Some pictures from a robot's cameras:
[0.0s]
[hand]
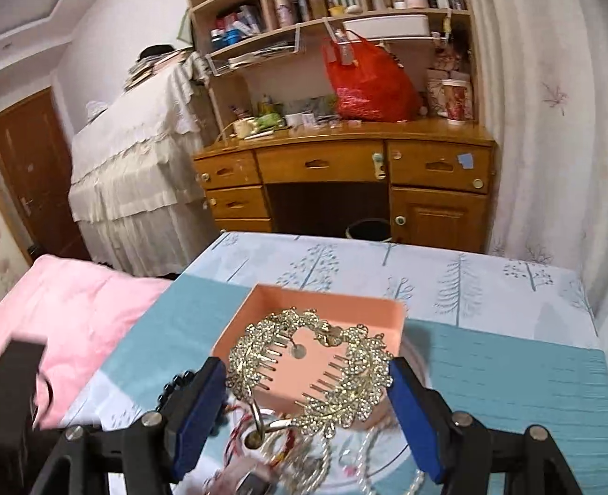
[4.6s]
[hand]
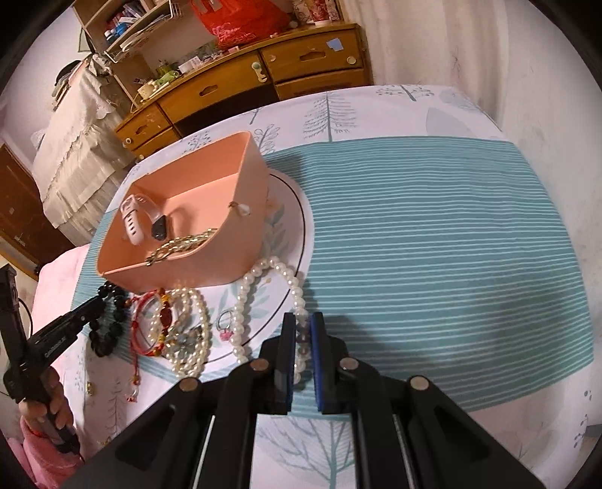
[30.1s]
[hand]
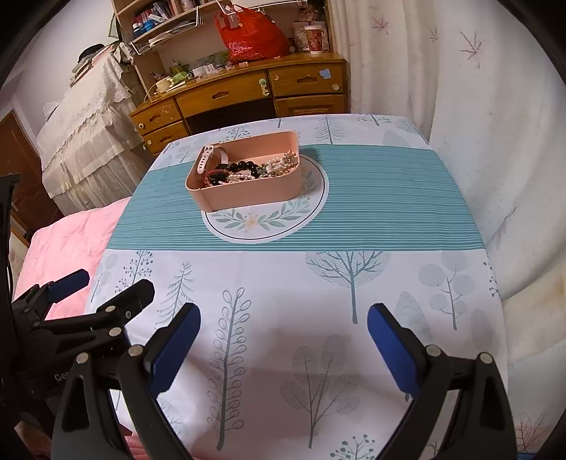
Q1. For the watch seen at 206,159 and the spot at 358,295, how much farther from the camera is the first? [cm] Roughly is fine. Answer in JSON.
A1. {"value_cm": 11}

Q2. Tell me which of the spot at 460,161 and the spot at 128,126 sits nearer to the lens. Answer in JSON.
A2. {"value": "spot at 460,161"}

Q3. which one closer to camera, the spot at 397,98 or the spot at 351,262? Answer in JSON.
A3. {"value": "spot at 351,262"}

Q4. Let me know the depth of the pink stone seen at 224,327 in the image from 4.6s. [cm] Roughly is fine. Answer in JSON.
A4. {"value_cm": 15}

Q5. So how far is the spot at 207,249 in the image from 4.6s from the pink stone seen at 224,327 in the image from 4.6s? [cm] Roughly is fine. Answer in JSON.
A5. {"value_cm": 6}

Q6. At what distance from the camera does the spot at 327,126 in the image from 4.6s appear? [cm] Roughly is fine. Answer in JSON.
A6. {"value_cm": 22}

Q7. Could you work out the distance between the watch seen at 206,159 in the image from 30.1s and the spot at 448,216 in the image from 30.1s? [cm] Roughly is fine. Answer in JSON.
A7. {"value_cm": 39}

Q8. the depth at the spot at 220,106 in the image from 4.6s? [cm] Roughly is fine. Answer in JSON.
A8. {"value_cm": 74}

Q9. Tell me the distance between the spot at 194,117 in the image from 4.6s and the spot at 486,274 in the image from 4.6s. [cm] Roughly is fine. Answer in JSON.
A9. {"value_cm": 108}

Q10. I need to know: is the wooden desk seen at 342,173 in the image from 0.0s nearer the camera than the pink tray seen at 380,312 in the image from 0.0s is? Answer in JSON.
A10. {"value": false}

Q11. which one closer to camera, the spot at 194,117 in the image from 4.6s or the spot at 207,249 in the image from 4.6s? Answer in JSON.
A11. {"value": "spot at 207,249 in the image from 4.6s"}

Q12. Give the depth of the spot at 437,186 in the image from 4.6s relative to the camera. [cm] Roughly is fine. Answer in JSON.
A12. {"value_cm": 15}

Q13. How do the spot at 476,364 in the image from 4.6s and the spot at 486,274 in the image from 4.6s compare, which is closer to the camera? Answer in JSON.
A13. {"value": "spot at 476,364 in the image from 4.6s"}

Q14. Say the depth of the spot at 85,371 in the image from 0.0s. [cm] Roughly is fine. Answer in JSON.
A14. {"value_cm": 49}

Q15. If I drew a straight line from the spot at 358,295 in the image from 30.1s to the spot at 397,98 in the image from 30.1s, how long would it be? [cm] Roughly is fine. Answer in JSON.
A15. {"value_cm": 61}

